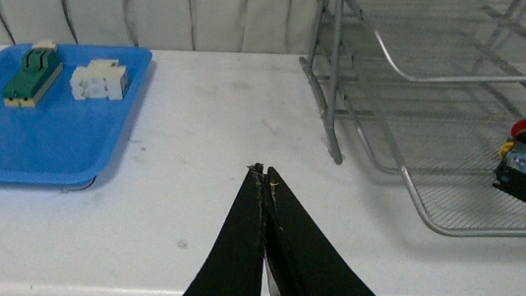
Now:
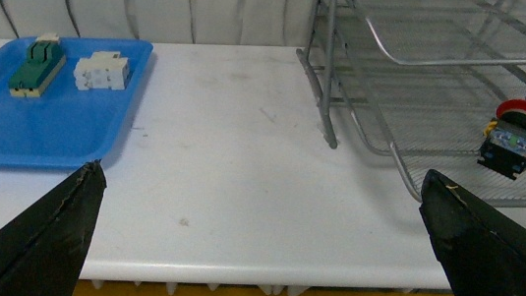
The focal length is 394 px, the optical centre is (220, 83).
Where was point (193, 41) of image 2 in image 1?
[193, 49]
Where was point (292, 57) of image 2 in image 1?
[295, 66]
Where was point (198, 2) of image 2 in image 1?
[198, 9]
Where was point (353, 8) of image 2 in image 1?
[360, 19]
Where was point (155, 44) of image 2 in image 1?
[155, 52]
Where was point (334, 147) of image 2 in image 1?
[339, 162]
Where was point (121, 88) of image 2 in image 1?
[119, 97]
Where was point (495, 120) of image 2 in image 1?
[510, 141]
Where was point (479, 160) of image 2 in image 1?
[494, 183]
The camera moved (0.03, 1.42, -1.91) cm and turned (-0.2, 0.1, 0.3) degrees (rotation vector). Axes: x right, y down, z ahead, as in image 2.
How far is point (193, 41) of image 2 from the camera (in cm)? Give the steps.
In image 1: (193, 49)
Lens distortion: small
Without the rotation = (193, 49) rotated by (0.2, -0.1, -0.3) degrees = (192, 48)
Shift in y = 48 - 41 = 7 px, too small to triangulate
Estimated depth ≈ 77.9 cm
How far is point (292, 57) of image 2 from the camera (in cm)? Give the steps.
In image 1: (295, 66)
Lens distortion: small
Without the rotation = (295, 66) rotated by (0.2, -0.1, -0.3) degrees = (294, 64)
Shift in y = 64 - 57 = 7 px, too small to triangulate
Estimated depth ≈ 75.2 cm
